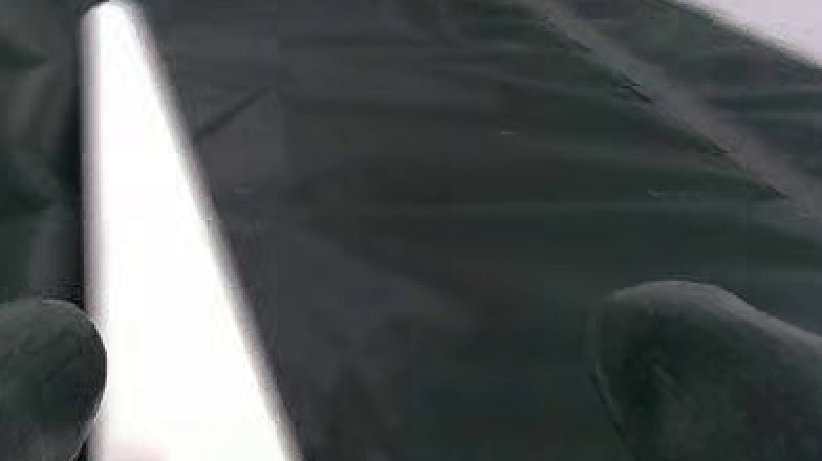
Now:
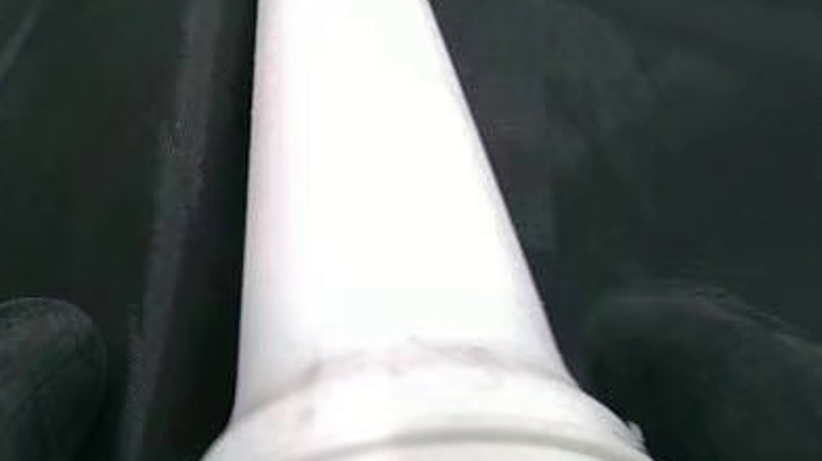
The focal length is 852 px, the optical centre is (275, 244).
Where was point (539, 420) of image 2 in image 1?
out of view
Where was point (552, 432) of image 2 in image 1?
out of view
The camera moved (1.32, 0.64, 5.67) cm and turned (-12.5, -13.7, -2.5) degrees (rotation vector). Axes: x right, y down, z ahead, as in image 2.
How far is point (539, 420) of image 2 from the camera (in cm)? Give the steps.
In image 1: out of view, so can't triangulate
Estimated depth ≈ 6.7 cm
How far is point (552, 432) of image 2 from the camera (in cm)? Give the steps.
In image 1: out of view, so can't triangulate
Estimated depth ≈ 6.6 cm
